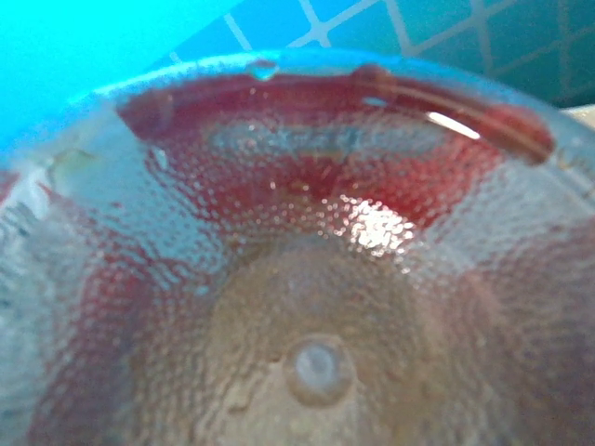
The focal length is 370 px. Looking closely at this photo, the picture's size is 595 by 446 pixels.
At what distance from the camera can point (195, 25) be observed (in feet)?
0.617

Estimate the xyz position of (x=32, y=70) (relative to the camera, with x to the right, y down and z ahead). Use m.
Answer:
(-0.151, -0.088, 0.203)

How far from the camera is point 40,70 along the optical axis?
0.667ft

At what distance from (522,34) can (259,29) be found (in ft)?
0.459

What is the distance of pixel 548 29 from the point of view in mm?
190

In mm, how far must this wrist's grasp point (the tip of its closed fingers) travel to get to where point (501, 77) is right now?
204

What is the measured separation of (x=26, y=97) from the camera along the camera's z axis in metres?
0.214

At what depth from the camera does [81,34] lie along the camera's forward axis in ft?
0.625

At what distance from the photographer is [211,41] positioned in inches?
7.62

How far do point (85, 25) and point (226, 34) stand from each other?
2.88 inches

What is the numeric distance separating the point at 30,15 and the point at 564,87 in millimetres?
297

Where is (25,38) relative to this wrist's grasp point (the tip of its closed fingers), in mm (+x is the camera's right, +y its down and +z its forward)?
(-147, -135, 99)

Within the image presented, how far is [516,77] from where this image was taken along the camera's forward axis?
0.208 meters

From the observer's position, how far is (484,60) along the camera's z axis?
7.95 inches

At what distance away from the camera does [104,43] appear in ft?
0.635

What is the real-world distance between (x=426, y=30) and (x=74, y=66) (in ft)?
0.636

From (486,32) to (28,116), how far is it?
272 mm

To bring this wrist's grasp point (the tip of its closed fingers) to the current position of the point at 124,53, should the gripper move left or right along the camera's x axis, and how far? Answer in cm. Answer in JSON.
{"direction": "left", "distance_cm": 9.7}

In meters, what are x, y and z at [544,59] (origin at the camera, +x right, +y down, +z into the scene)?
(0.137, -0.094, 0.201)

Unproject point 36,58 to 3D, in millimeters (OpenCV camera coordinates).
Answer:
(-145, -93, 199)

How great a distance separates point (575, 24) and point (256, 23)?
0.548 feet
